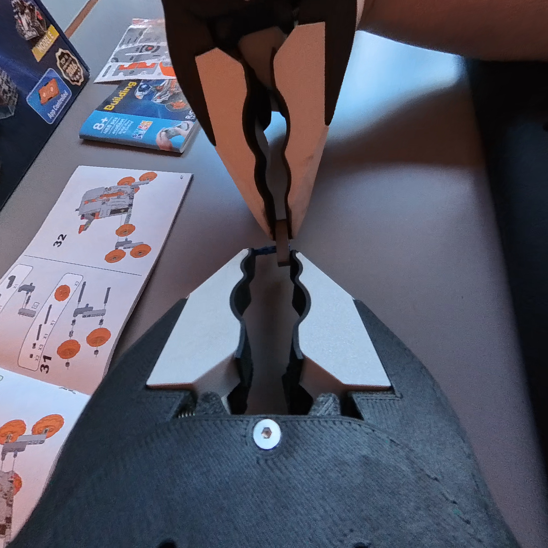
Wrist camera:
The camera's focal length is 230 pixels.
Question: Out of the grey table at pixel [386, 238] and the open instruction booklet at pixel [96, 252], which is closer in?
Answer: The grey table, I think.

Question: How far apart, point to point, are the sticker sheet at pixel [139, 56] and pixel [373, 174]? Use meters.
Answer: It's about 0.326 meters.

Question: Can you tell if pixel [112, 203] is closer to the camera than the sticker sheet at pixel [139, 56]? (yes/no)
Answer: yes

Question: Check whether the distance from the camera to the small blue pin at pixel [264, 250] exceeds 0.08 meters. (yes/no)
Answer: yes

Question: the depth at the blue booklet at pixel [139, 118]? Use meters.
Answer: I'd estimate 0.237 meters.

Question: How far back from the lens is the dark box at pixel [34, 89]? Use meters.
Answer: Approximately 0.233 meters.

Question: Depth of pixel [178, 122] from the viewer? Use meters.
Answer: The depth is 0.228 meters.

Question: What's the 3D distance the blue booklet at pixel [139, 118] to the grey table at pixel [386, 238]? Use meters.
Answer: The distance is about 0.267 meters.

